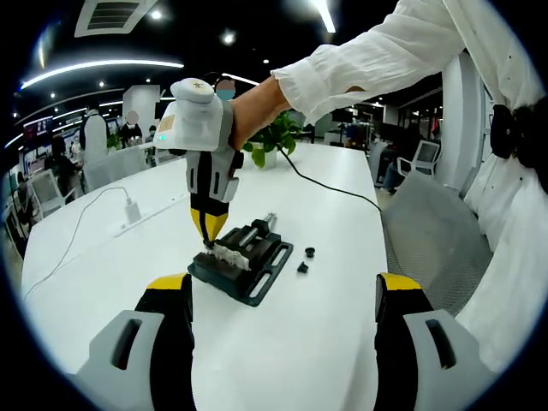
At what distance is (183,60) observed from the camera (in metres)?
3.004

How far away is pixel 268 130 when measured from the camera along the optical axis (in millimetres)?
758

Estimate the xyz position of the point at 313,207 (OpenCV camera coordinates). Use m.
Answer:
(0.091, 0.022, 0.504)

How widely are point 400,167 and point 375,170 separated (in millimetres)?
506

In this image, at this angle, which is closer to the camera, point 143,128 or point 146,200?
point 146,200

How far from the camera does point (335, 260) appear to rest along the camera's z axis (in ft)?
1.005

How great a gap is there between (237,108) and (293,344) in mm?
284

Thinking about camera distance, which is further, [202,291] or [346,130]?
[346,130]

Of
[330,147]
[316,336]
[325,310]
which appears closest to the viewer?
[316,336]

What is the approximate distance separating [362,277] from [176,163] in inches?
44.18

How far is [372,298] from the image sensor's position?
0.222 metres

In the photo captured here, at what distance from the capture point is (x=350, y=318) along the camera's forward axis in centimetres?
19.5

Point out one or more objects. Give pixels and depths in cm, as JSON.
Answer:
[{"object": "green potted plant", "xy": [276, 137], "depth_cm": 77.9}]

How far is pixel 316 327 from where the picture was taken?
186 mm

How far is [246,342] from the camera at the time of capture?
162 millimetres

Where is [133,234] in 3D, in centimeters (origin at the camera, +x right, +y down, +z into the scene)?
(-35.9, 8.4, 32.4)

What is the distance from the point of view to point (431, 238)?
243mm

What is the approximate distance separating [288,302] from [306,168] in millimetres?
748
